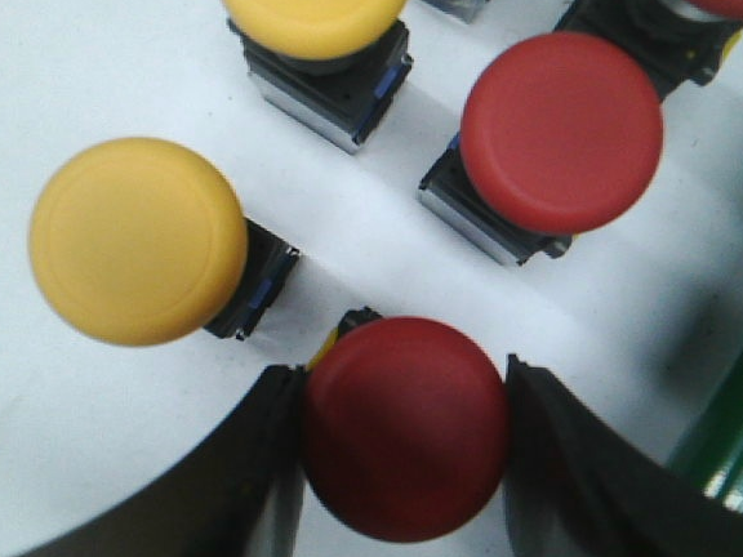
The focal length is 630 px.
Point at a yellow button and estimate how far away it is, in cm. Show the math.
Position in the image: (138, 231)
Opposite edges: (30, 241), (247, 241)
Size in pixels = 247 - 30 = 217 px
Physical size ≈ 3.8 cm
Distance = focal length * physical size / size in pixels = 630 * 3.8 / 217 = 11.0 cm
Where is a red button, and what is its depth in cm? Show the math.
Position in the image: (563, 117)
Opposite edges: (490, 205), (634, 62)
Size in pixels = sqrt((634 - 490)^2 + (205 - 62)^2) = 203 px
Physical size ≈ 3.8 cm
Distance = focal length * physical size / size in pixels = 630 * 3.8 / 203 = 11.8 cm
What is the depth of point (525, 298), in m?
0.192
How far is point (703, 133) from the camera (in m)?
0.198
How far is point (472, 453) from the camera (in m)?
0.110
